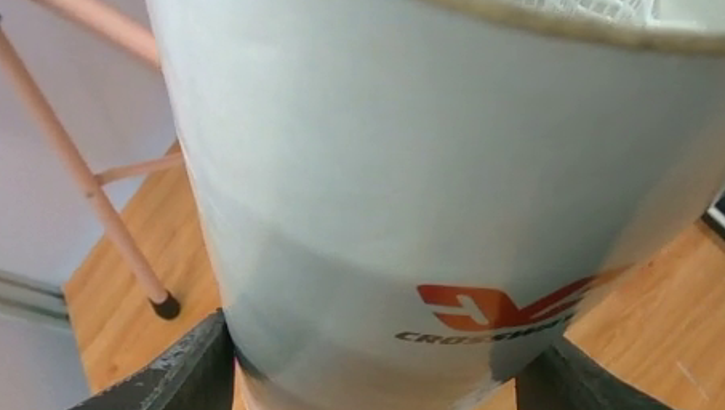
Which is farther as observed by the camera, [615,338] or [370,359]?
[615,338]

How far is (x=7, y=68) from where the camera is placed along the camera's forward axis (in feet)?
1.262

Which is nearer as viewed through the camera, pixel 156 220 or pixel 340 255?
pixel 340 255

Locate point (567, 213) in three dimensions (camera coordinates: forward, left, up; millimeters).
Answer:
(60, -18, -1)

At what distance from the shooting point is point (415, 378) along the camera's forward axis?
0.100 meters

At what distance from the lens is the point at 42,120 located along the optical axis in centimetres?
41.6

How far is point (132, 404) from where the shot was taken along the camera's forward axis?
93 millimetres

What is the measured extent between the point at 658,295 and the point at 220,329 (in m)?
0.275

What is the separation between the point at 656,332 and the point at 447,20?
330 millimetres

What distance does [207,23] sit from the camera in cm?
5.7

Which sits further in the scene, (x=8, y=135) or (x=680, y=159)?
(x=8, y=135)

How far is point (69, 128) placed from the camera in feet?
2.155

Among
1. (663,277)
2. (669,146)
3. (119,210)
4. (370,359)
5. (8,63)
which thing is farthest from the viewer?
(119,210)

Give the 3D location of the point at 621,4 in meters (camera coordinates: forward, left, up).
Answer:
(0.116, -0.043, 0.033)

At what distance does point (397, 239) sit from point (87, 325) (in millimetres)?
669

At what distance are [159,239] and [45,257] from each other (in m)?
0.164

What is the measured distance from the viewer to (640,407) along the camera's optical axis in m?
0.094

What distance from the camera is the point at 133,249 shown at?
517mm

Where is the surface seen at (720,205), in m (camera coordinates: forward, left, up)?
(0.321, -0.170, 0.000)

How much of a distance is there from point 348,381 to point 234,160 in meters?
0.048

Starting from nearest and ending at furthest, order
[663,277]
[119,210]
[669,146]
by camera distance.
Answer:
[669,146] → [663,277] → [119,210]

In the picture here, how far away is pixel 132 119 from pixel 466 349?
64.6 centimetres

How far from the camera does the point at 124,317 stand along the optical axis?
2.081 feet
